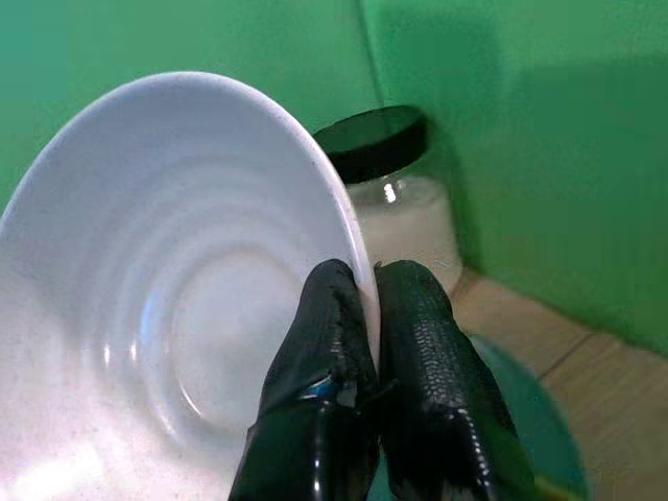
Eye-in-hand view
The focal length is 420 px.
### Tell me the distance between point (237,112) and point (469,133).
a. 79 mm
b. 416 mm
c. 239 mm
d. 137 mm
c

### Along the viewing direction, how far away is point (618,22)?
a. 655 mm
b. 195 mm
c. 292 mm
d. 437 mm
b

### At what distance from the camera does point (68,453) appear?
a. 145 mm
b. 215 mm
c. 317 mm
d. 469 mm
a

### Ranking point (237,112) and point (227,31) by distance from the camera, which comes out farther?
a. point (237,112)
b. point (227,31)
b

### Find the depth of point (283,136).
a. 47 mm
b. 10 mm
c. 98 mm
d. 22 mm
c

### how far away is point (242,279) from the camera in this shot
a. 312 mm
b. 672 mm
c. 145 mm
d. 67 mm
c

